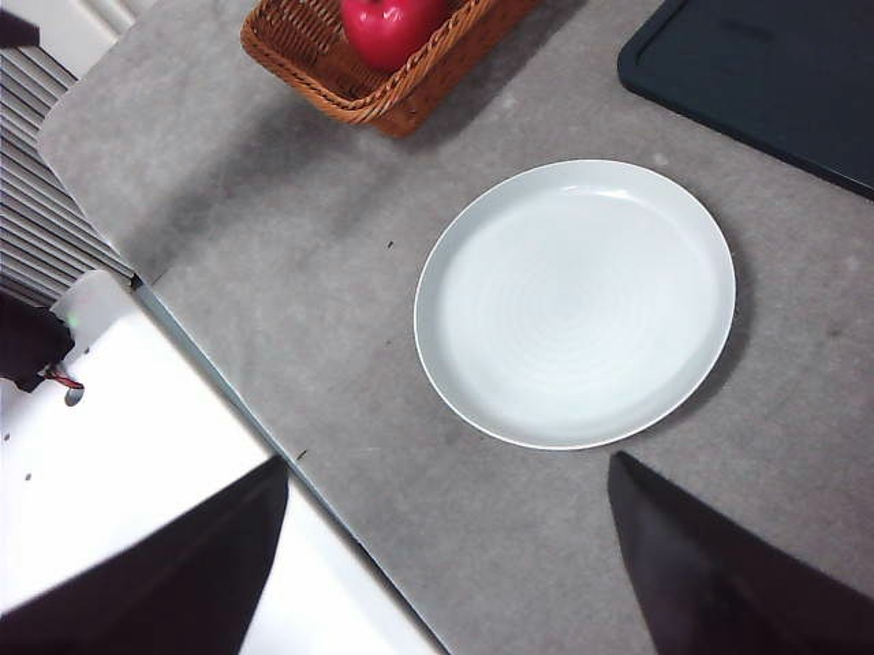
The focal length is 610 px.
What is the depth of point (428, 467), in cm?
36.7
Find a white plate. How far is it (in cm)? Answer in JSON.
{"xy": [575, 294], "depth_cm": 37.2}
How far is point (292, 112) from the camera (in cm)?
53.8
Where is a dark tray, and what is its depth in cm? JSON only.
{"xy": [774, 74], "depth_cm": 37.9}
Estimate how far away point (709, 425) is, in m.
0.320
